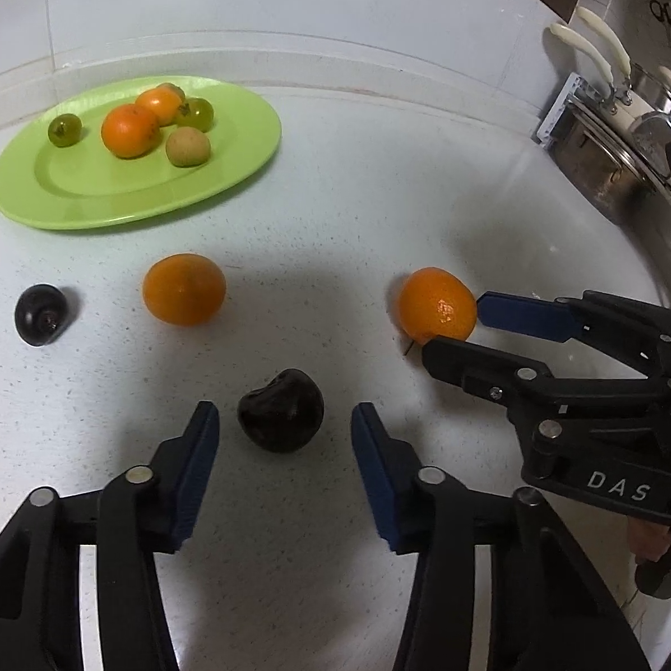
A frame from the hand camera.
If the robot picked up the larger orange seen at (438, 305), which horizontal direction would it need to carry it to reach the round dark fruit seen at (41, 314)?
left
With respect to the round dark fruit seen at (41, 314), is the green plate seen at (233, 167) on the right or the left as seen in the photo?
right
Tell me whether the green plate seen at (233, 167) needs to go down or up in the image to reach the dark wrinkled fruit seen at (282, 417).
down
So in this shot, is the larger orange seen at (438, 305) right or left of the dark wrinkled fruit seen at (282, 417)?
right
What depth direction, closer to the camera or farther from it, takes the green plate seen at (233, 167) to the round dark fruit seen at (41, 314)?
closer
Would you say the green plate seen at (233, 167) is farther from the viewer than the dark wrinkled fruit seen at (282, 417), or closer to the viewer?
farther
